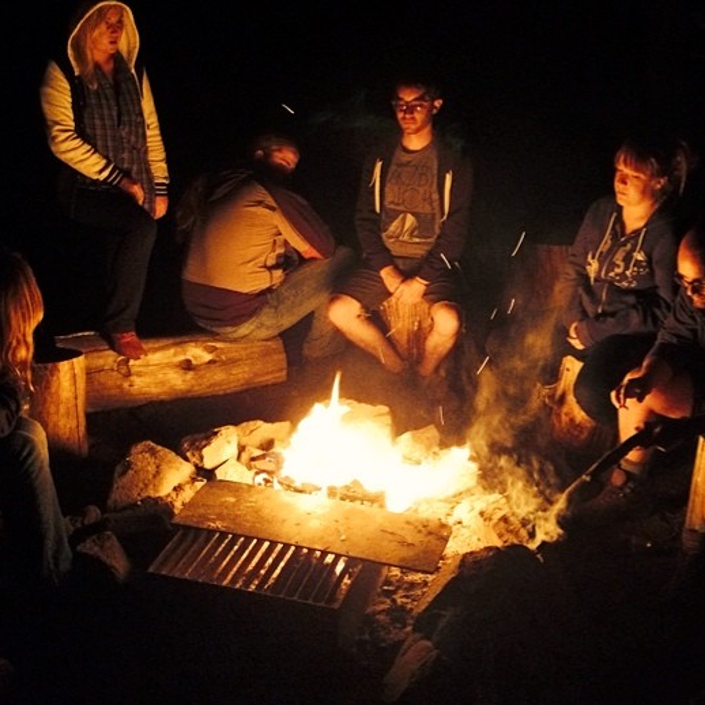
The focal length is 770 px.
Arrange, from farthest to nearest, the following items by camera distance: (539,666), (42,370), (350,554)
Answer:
(42,370), (350,554), (539,666)

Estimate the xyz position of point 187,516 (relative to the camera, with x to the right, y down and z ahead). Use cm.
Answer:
(-89, 88, 417)

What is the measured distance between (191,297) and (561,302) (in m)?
2.69

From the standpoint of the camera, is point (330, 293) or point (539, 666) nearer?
point (539, 666)

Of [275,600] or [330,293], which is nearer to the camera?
[275,600]

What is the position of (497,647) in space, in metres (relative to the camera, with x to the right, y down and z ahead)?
(0.61, 1.24, 3.29)

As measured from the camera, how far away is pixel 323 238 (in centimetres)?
583

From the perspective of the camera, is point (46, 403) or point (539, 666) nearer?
point (539, 666)

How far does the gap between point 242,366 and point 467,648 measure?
319cm

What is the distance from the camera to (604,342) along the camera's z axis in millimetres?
4865

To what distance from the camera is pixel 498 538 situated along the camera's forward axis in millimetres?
4262

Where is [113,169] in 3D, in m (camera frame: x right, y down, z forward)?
(-1.67, -1.28, 5.31)

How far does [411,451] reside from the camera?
5185 millimetres

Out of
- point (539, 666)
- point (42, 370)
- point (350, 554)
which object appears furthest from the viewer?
point (42, 370)

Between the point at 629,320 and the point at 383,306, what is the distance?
195 centimetres

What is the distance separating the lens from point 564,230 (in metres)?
6.32

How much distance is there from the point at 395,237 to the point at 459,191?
637mm

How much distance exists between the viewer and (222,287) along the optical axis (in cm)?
567

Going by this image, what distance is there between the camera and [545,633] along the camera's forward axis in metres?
3.35

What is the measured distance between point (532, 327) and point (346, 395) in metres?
1.56

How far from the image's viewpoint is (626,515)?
14.9 feet

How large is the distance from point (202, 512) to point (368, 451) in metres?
1.31

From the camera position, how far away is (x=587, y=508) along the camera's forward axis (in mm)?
4516
